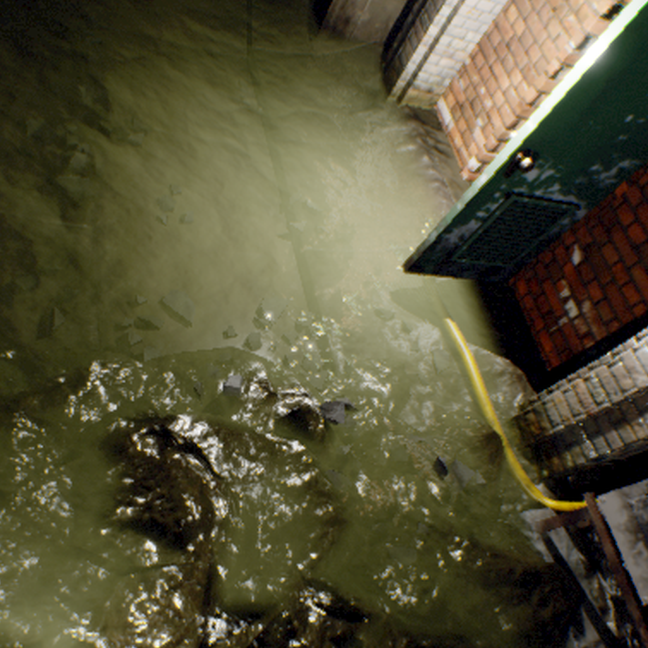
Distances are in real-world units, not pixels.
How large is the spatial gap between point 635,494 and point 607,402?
1.95 ft

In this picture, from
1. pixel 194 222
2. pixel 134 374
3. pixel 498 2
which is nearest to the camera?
pixel 134 374

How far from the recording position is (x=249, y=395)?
321 cm

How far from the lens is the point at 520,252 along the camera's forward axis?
4502 mm

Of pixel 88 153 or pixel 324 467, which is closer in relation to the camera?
pixel 324 467

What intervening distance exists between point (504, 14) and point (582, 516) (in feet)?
13.4

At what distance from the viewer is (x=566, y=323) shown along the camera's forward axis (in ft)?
14.3

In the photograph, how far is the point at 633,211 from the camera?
4043 mm

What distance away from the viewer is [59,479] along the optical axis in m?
2.60

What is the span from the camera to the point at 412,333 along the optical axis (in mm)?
4456

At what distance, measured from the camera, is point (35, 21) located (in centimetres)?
465

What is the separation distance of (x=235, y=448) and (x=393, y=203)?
2961 millimetres

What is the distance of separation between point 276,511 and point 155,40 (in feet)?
15.2

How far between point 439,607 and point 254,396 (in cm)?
163

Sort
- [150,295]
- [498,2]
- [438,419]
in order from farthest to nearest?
[498,2], [438,419], [150,295]

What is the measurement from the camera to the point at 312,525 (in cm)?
298

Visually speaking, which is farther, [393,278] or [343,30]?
[343,30]

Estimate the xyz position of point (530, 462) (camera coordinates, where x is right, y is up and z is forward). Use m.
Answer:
(1.40, -0.98, 3.94)

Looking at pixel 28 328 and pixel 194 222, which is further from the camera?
pixel 194 222

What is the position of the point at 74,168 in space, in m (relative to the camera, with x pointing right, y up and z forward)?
(-1.83, 1.12, 3.99)

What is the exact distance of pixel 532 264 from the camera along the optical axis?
15.3ft

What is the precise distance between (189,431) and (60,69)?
336 cm

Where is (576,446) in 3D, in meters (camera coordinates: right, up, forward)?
(1.57, -0.80, 3.66)
